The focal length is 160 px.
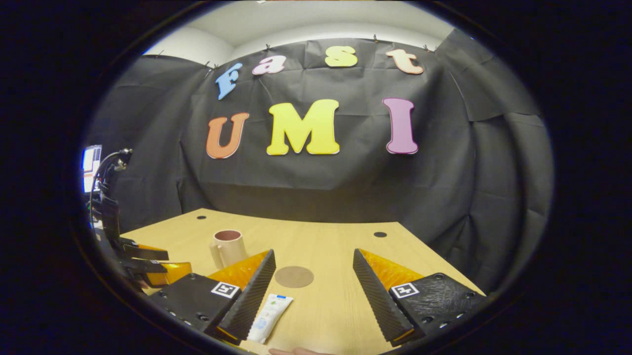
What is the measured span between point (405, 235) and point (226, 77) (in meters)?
1.547

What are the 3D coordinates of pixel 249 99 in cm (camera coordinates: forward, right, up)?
(76.4, -41.7, 56.2)

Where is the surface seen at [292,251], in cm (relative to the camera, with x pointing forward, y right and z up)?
(45.5, -8.2, -25.2)

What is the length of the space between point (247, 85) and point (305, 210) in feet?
3.106

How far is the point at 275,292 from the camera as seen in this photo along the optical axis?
0.852ft

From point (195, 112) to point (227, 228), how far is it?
977 millimetres

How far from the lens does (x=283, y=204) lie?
2.417 ft

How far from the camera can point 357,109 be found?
65.8 centimetres

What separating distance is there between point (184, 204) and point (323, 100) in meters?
1.203

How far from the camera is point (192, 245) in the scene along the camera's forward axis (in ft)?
1.187

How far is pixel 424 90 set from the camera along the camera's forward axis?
55.0 centimetres

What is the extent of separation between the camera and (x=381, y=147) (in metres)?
0.631

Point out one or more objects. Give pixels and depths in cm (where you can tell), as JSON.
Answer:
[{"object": "desktop", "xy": [335, 246], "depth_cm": 49.1}, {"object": "cup", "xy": [229, 247], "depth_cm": 30.4}, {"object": "coaster", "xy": [293, 277], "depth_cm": 32.4}, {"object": "toothpaste", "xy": [270, 310]}]

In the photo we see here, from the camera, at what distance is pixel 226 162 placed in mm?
771

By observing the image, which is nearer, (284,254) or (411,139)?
(284,254)

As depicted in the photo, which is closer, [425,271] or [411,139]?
[425,271]

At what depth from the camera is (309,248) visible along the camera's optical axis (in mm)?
479

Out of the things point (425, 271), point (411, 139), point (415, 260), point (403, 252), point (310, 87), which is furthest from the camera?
point (310, 87)
